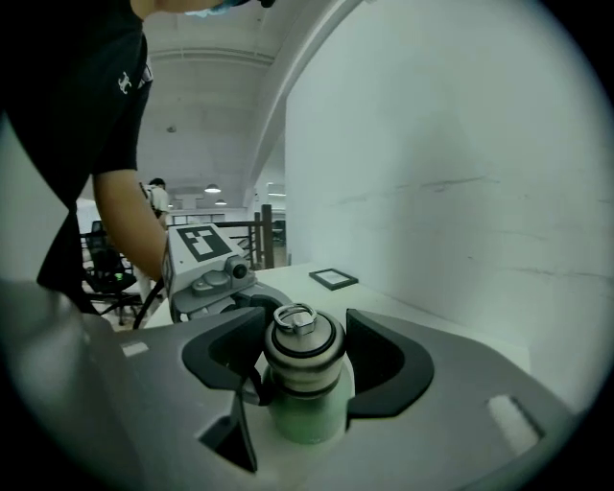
(1) depth from camera for the spot at pixel [362, 261]
A: 66 cm
B: 45 cm
Solution: B
(2) At what distance from the camera does the steel lid at pixel [302, 346] appear?
A: 19 cm
B: 4 cm
C: 11 cm
D: 7 cm
Solution: D
(3) Judging from the image, how far is the spot at pixel [349, 298] from the steel lid at pixel [302, 346]?
A: 66 cm
B: 34 cm
C: 246 cm
D: 127 cm
Solution: B
(4) Please identify which of the spot at pixel [256, 191] and the spot at pixel [439, 193] is nearest the camera.
A: the spot at pixel [256, 191]
B: the spot at pixel [439, 193]
Solution: B
